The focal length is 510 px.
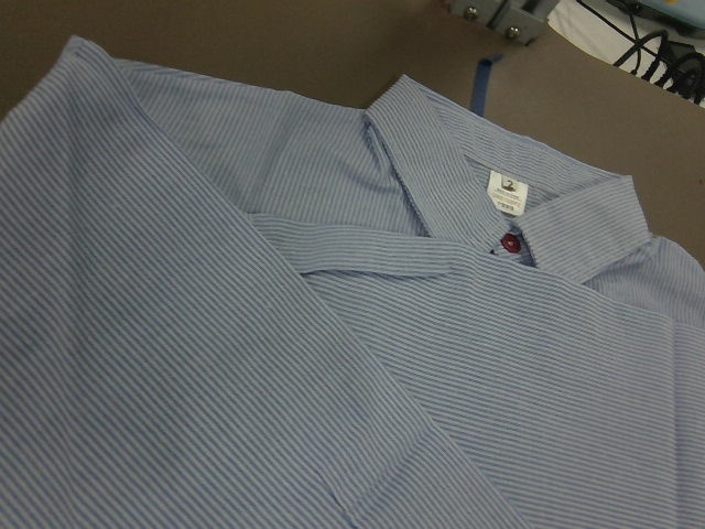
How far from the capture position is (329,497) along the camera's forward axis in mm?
212

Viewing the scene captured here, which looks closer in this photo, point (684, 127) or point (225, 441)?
point (225, 441)

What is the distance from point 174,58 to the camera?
0.901 ft

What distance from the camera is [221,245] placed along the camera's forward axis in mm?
239

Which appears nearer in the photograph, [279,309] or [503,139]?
[279,309]

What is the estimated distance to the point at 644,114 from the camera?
0.384 meters

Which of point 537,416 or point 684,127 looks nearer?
point 537,416

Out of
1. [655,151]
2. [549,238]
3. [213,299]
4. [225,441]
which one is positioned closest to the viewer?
[225,441]

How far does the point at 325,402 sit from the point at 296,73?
0.612 feet

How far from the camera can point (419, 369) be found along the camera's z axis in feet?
0.816

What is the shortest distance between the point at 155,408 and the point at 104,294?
0.175 ft

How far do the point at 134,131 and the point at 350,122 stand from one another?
0.115 meters

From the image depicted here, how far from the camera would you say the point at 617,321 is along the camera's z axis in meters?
0.297

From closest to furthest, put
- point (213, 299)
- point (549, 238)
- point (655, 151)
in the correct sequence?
point (213, 299)
point (549, 238)
point (655, 151)

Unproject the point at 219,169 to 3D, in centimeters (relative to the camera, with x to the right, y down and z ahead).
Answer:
(-6.7, -4.9, 25.6)

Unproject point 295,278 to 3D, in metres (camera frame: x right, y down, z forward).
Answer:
(-0.027, 0.005, 0.243)

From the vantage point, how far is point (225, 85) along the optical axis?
275mm

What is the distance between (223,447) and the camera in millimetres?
206

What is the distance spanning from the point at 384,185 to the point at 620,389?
0.556 feet

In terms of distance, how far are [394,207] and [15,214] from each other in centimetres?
17.6

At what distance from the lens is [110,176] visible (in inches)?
9.24

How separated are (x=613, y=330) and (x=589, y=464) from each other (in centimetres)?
7.9

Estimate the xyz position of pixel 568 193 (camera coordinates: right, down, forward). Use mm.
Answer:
(132, -45, 314)
